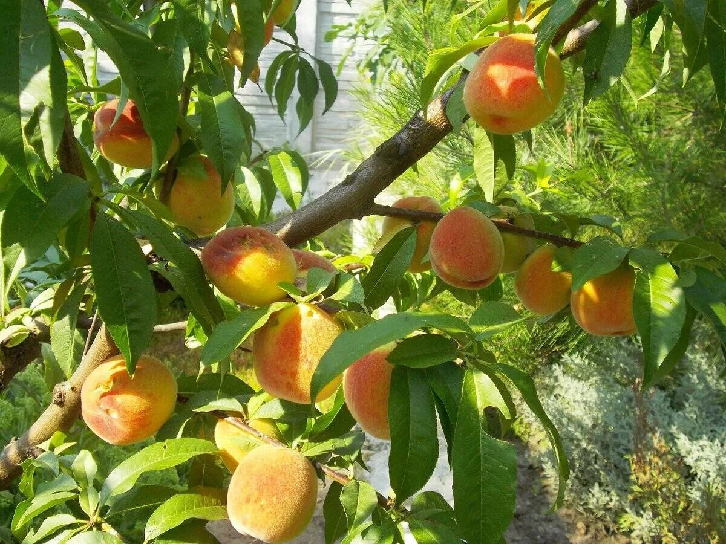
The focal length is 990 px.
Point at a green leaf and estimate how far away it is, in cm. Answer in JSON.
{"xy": [122, 287], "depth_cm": 65.1}
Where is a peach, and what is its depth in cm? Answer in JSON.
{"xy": [294, 352], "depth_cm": 66.0}
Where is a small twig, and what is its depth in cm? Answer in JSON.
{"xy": [498, 222], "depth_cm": 86.6}
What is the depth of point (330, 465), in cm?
80.3
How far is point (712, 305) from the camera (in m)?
0.717
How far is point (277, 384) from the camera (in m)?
0.676
